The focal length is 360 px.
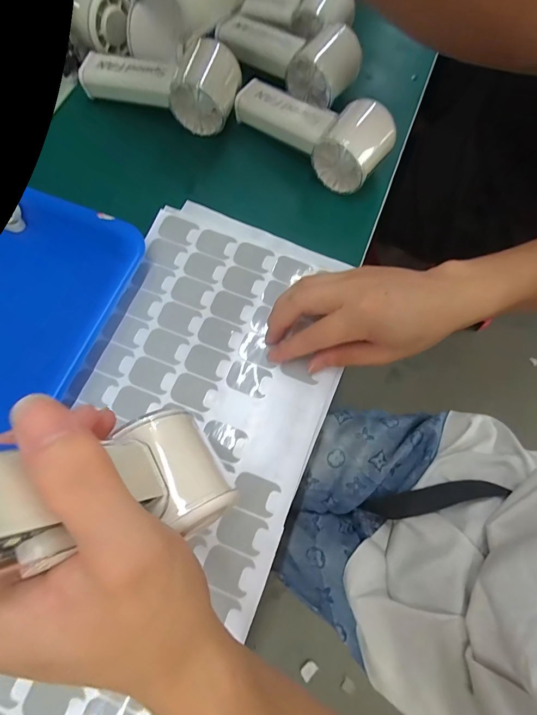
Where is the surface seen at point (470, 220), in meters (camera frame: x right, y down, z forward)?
(0.344, -0.233, 0.614)

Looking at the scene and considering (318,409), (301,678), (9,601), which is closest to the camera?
(9,601)

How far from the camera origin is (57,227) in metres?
0.319

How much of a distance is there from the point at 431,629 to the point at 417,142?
23.34 inches

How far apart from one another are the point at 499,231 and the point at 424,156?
19.6cm

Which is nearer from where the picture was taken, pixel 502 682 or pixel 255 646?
pixel 502 682

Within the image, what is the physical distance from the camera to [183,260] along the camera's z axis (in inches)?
12.64

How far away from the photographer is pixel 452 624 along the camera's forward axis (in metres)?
0.316

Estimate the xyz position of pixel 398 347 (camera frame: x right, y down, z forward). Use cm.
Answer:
(9.3, -0.7, 25.9)

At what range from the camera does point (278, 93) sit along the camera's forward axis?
349 mm

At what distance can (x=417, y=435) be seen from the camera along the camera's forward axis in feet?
1.311

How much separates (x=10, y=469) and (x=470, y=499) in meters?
0.388

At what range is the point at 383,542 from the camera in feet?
1.286

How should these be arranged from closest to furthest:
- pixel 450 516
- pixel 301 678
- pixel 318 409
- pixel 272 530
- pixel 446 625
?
pixel 272 530, pixel 318 409, pixel 446 625, pixel 450 516, pixel 301 678

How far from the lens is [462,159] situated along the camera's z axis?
1.737 ft

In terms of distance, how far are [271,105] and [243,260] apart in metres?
0.158

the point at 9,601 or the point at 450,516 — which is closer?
the point at 9,601

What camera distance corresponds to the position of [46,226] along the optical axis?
320mm

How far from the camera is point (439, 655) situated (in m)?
0.321

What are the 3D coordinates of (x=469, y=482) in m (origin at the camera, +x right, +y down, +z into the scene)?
(0.206, 0.129, 0.370)

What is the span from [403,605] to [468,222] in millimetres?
585

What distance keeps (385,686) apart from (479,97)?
25.99 inches

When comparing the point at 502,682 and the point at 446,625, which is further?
the point at 446,625
